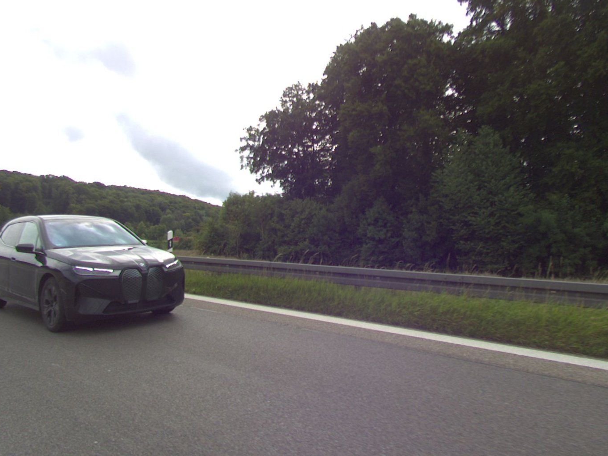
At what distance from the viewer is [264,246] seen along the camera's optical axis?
183 ft

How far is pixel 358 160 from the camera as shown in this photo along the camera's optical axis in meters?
57.8

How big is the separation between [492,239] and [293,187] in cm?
3297

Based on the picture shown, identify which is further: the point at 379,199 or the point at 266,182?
the point at 266,182

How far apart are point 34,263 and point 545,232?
1573 inches

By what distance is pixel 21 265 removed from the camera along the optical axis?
25.4ft

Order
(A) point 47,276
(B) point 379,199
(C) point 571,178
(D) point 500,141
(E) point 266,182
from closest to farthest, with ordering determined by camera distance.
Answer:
1. (A) point 47,276
2. (C) point 571,178
3. (D) point 500,141
4. (B) point 379,199
5. (E) point 266,182

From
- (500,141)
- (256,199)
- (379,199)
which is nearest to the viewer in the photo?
(500,141)

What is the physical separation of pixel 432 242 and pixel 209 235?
3139 centimetres

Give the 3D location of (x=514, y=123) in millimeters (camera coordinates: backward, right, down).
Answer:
(-45096, 21430, -10416)

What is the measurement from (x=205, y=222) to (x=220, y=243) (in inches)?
286

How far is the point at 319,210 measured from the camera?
55007 mm

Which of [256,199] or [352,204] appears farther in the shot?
[256,199]

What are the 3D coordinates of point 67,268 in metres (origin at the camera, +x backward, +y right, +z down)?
(-8.04, -4.32, 0.72)

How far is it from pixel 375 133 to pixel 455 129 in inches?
366

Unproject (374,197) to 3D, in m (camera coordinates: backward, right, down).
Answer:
(-49.23, 7.77, -3.32)

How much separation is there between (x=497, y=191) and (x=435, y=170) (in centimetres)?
737

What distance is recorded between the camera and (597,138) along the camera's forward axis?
153 feet

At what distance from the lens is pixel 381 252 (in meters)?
47.1

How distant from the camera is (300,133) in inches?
2509

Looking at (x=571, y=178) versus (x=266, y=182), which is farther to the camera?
(x=266, y=182)

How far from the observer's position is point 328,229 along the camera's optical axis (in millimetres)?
51649

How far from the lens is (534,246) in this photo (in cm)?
3873
